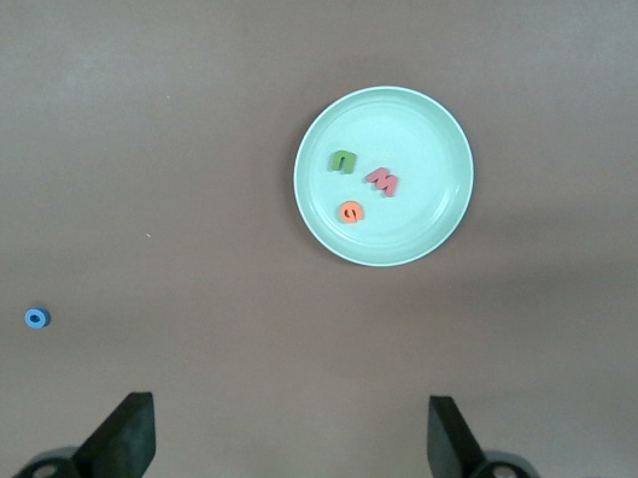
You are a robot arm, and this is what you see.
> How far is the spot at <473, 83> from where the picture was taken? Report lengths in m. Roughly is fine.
0.51
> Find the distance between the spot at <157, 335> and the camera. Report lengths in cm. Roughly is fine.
58
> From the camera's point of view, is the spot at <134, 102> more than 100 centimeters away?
No.
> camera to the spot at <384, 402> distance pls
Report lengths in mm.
608
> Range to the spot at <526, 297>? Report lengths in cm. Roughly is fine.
57
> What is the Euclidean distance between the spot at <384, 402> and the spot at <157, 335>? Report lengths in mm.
302
